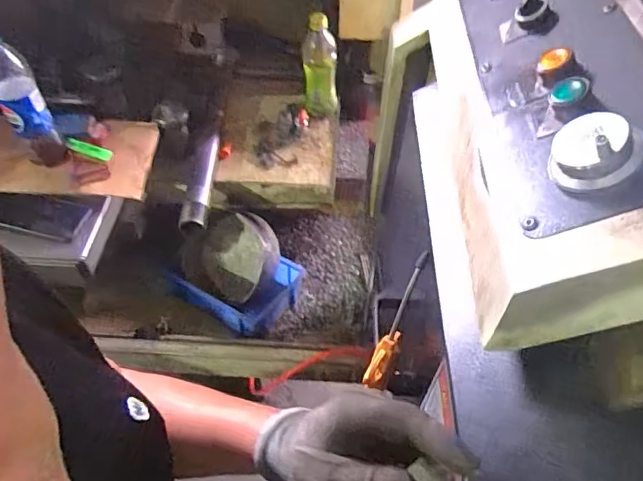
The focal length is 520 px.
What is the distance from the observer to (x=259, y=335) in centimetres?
104.6

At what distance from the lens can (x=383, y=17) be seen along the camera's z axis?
3.807 feet

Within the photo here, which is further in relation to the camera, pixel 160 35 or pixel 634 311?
pixel 160 35

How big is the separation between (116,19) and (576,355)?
135.2 centimetres

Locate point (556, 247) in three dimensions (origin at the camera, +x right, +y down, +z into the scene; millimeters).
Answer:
(151, 4, 333)

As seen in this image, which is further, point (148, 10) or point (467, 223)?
point (148, 10)

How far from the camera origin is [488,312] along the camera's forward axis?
37.8 centimetres

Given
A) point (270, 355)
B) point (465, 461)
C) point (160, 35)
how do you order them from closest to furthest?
point (465, 461)
point (270, 355)
point (160, 35)

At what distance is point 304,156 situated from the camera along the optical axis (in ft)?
3.486

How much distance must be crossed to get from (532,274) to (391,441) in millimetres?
138

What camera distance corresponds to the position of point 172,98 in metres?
1.196

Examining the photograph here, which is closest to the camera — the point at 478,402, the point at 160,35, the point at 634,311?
the point at 634,311

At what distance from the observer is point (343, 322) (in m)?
1.056

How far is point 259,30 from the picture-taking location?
148.1cm

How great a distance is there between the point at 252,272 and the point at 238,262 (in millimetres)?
47

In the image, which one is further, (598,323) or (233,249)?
(233,249)

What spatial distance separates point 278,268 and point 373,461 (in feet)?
2.565

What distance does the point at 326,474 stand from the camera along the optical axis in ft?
1.080

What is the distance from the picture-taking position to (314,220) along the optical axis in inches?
49.13

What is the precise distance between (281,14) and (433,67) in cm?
88.6

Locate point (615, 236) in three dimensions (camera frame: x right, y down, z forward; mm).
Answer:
(177, -2, 313)

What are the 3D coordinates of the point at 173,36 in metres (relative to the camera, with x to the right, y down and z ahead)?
(-0.392, -0.540, 1.377)

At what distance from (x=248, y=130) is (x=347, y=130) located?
0.835ft
